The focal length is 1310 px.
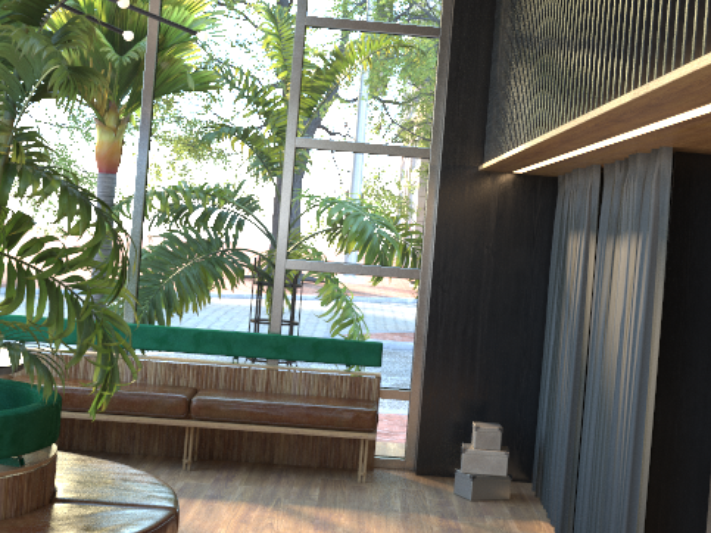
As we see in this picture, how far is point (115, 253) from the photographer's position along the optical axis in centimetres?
523

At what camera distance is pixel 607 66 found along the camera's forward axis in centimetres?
429

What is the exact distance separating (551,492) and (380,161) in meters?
2.55

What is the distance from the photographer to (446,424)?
8.60 m

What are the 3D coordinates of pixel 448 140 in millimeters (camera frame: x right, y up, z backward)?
(608, 827, -8541)

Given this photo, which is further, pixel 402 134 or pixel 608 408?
pixel 402 134

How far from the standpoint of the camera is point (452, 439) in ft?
28.2

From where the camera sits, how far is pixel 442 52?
869cm

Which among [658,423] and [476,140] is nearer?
[658,423]

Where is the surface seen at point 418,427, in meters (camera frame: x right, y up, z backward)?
(0.42, -1.06, -8.67)

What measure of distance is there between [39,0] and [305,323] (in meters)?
4.03

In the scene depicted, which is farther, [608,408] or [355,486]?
[355,486]

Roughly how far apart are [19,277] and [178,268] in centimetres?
303

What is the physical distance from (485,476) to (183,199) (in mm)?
2726

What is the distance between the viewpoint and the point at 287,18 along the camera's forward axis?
8.75 meters

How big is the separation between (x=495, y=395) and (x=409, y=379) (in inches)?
23.8

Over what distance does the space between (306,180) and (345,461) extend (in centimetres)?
188

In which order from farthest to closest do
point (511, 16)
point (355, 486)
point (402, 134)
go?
1. point (402, 134)
2. point (355, 486)
3. point (511, 16)

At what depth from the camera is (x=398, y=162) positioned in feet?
28.8

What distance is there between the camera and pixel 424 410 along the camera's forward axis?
8.60 m

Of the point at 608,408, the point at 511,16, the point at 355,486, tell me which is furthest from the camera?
the point at 355,486

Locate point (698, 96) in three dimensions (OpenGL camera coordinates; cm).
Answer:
(92, 46, -344)

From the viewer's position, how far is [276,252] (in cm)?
880
